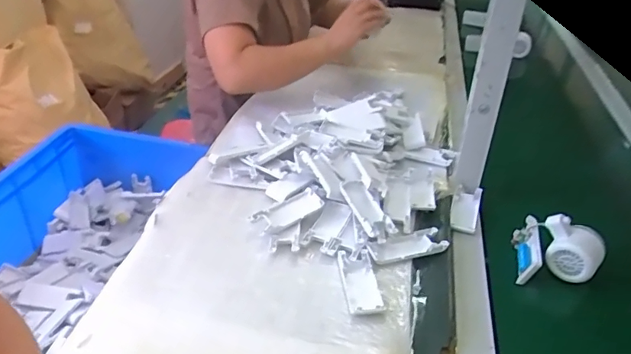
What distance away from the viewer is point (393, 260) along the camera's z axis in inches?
25.73

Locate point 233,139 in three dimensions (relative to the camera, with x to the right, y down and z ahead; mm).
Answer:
(-150, -69, 916)

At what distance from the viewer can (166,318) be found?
0.551m

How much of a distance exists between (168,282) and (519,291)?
0.484 metres

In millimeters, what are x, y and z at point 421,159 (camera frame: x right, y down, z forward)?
(190, -31, 899)

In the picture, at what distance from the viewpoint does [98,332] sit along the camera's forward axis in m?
0.523

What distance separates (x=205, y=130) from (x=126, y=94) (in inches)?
44.25

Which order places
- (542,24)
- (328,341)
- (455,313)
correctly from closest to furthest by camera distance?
1. (328,341)
2. (455,313)
3. (542,24)

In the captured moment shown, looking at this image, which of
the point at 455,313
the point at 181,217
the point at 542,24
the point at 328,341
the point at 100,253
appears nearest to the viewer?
the point at 328,341

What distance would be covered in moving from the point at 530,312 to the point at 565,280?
0.078m

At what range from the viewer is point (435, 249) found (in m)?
0.670

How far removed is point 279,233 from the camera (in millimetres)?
670

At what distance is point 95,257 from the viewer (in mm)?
950

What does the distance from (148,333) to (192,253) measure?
13.7cm

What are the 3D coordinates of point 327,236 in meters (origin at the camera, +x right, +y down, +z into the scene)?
(0.016, 0.080, 0.675)

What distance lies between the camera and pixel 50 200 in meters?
1.009

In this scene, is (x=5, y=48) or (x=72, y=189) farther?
(x=5, y=48)

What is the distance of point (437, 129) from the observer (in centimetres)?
103.6

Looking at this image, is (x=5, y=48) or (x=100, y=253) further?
(x=5, y=48)

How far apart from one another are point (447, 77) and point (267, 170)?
759 millimetres

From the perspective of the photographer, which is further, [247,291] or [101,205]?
[101,205]

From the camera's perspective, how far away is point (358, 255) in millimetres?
649

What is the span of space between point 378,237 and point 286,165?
0.197m
